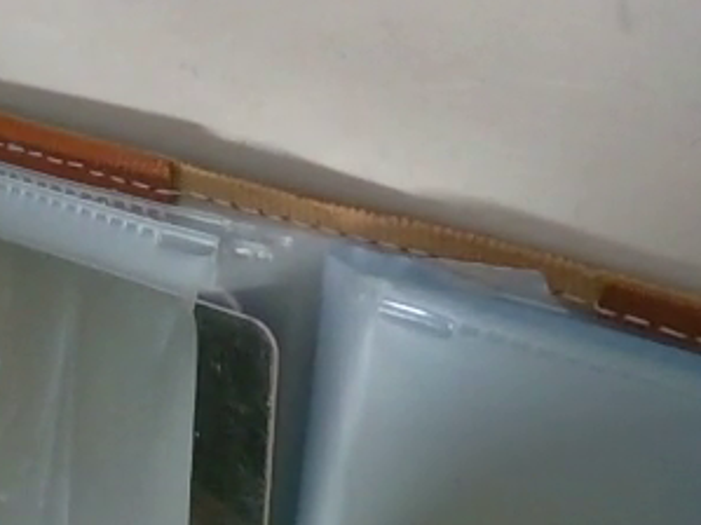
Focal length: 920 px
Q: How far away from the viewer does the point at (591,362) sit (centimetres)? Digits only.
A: 7.7
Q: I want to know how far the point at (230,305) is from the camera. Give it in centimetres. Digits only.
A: 9.1
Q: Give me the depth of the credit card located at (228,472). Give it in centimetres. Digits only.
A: 9.6
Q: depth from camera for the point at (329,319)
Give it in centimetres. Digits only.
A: 8.9
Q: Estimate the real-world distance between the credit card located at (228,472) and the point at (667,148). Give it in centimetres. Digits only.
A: 5.3
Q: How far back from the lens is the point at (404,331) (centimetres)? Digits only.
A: 8.4
